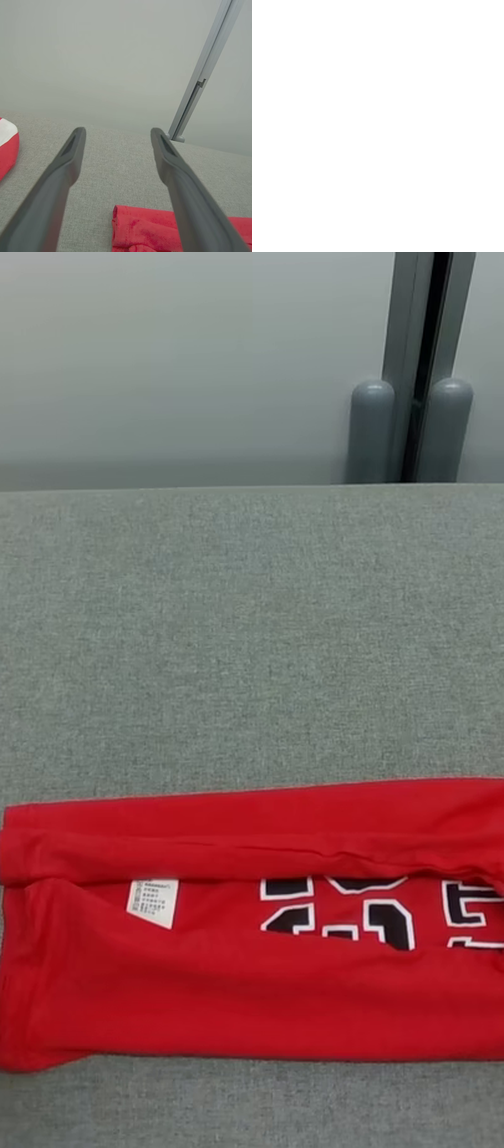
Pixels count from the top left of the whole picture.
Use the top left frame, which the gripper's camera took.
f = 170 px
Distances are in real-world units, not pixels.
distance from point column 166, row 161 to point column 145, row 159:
0.27 m.
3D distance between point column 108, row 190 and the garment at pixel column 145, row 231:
0.08 m.
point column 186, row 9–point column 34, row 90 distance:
0.63 m.
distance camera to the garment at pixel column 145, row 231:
0.19 m.
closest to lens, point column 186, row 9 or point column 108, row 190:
Point column 108, row 190.
